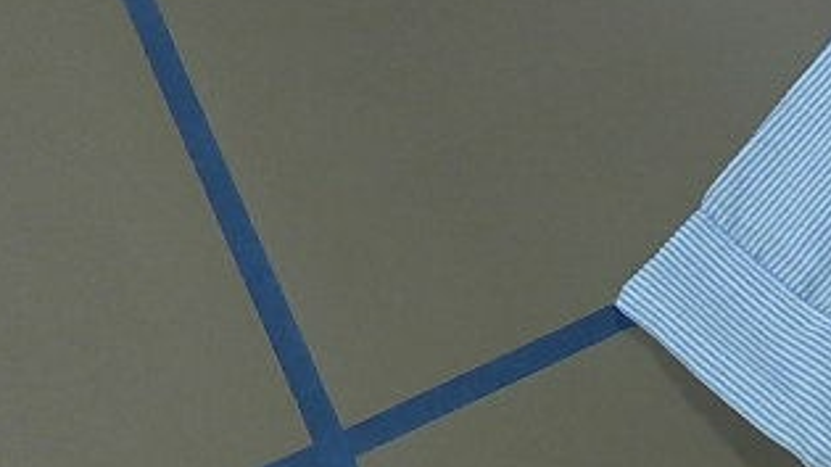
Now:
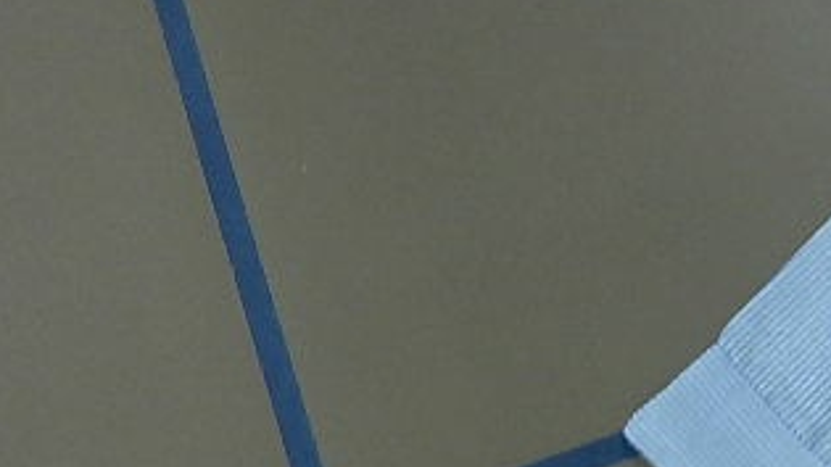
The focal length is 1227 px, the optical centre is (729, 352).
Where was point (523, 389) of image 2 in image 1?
[511, 271]
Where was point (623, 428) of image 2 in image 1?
[615, 300]
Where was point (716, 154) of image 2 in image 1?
[681, 21]
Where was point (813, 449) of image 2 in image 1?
[809, 299]
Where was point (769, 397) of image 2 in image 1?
[759, 253]
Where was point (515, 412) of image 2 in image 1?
[506, 295]
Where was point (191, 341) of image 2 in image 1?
[172, 257]
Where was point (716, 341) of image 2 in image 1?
[699, 206]
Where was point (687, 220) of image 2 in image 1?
[659, 89]
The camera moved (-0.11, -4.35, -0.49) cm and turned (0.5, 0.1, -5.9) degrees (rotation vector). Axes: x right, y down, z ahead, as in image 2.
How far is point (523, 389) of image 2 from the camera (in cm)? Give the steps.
In image 1: (511, 271)
Lens distortion: small
With the camera's turn undone = (511, 271) rotated by (-0.5, -0.1, 5.9) degrees = (518, 260)
Shift in y = 260 - 389 = -129 px
Pixels from centre = 260 - 352 = -92 px
Depth = (focal length · move down - pixels from centre · move ahead) / shift = (1227 · (-4.35) - (-92) · (-0.49)) / (-129) = (-5337.45 - 45.08) / (-129) = -5382.53 / (-129) = 41.7 cm
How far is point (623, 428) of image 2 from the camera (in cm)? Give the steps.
In image 1: (615, 300)
Lens distortion: small
With the camera's turn undone = (615, 300) rotated by (-0.5, -0.1, 5.9) degrees = (618, 299)
Shift in y = 299 - 428 = -129 px
Pixels from centre = 299 - 352 = -53 px
Depth = (focal length · move down - pixels from centre · move ahead) / shift = (1227 · (-4.35) - (-53) · (-0.49)) / (-129) = (-5337.45 - 25.97) / (-129) = -5363.42 / (-129) = 41.6 cm
